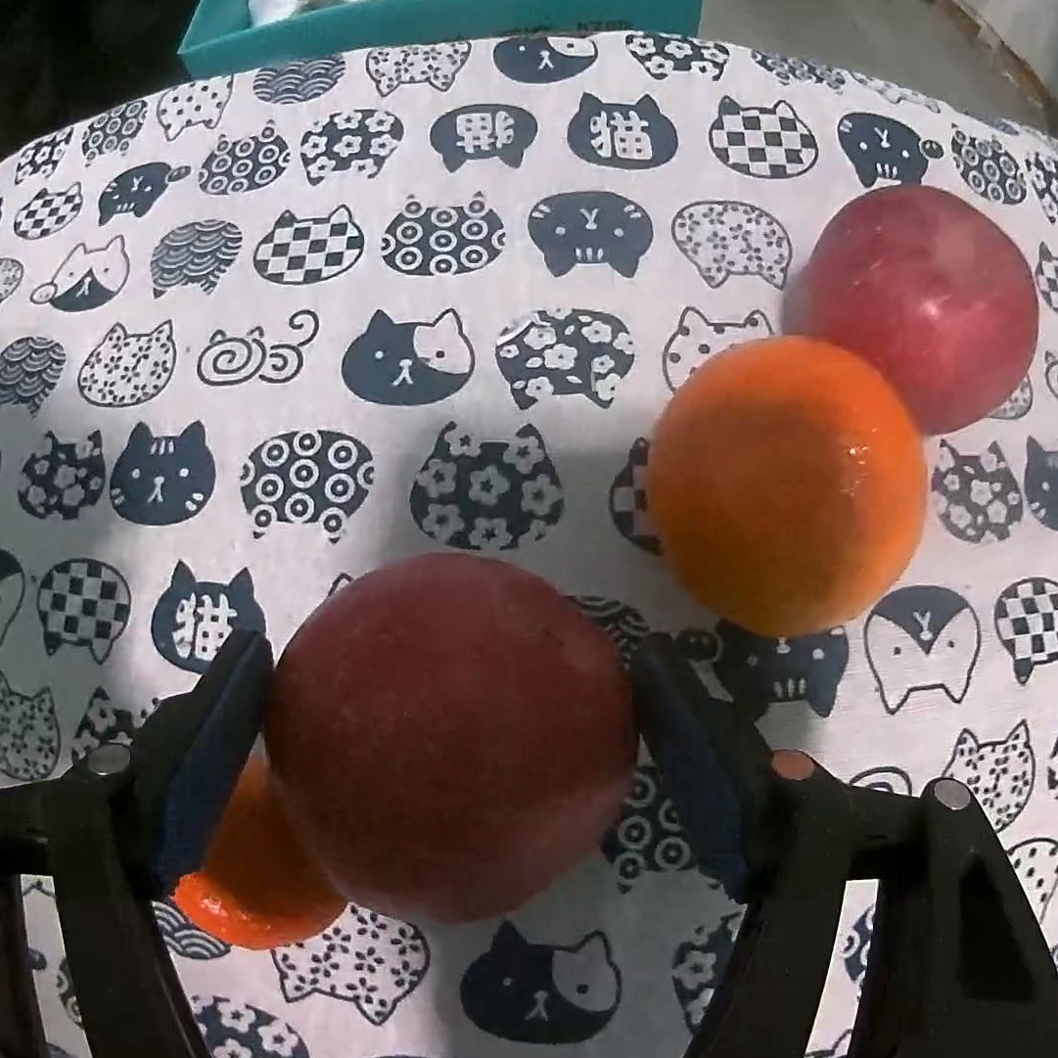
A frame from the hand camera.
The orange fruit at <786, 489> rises 5.9 cm from the table.
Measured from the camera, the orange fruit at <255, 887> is 9.7 cm away.
